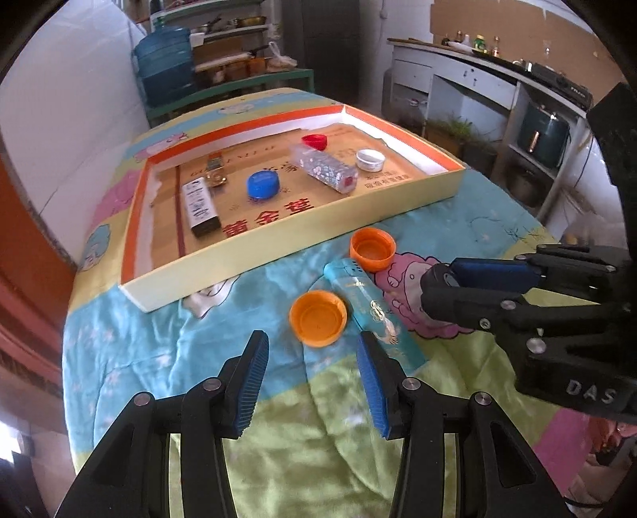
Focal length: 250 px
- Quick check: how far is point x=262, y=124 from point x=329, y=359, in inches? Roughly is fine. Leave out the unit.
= 12
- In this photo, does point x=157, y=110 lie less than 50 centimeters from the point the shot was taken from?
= No.
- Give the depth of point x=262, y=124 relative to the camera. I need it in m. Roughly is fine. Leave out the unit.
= 0.29
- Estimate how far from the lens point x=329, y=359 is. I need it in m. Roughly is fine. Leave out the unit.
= 0.12
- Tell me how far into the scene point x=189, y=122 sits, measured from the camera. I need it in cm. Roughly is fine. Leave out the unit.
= 44
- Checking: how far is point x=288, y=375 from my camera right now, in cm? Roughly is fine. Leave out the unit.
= 12
